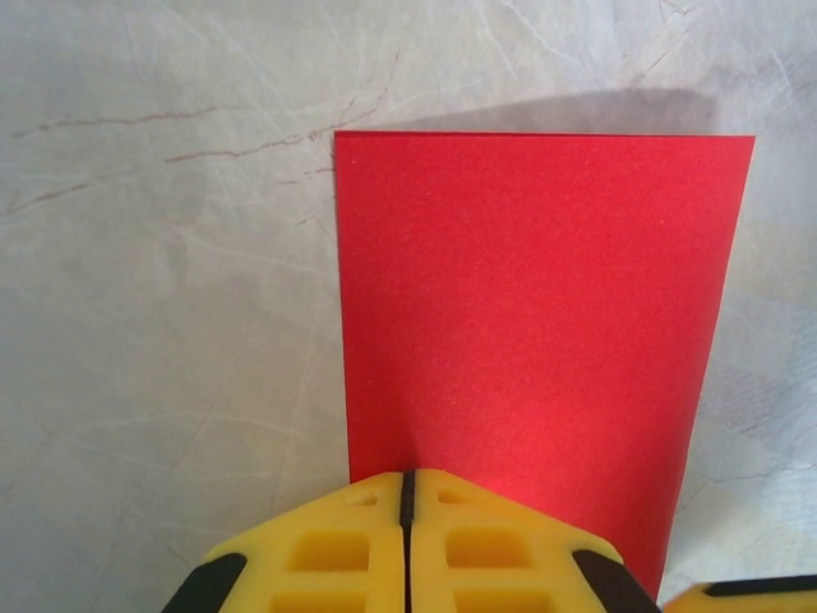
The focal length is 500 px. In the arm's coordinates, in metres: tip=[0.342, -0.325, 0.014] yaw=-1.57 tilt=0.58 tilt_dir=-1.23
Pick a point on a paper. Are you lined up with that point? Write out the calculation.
Paper: at (536, 308)
Where the gripper would land: (404, 496)
Gap right in the picture ≈ 0.028 m
Gap up in the picture ≈ 0.033 m
Picture right, in the arm's axes = (cos(yaw), sin(yaw)) = (cos(-1.57), sin(-1.57)) = (0.001, -1.000)
Picture up, in the arm's axes = (-sin(yaw), cos(yaw)) = (1.000, 0.001)
Move = gap right * picture right + gap up * picture up = 0.028 * (0.001, -1.000) + 0.033 * (1.000, 0.001) = (0.033, -0.028) m
New position = tip + move = (0.342, -0.325) + (0.033, -0.028) = (0.375, -0.353) m
Distance to move = sqrt(0.033^2 + (-0.028)^2) = 0.043 m
Lined up (within 0.02 m)? 0.043 >= 0.02, so no
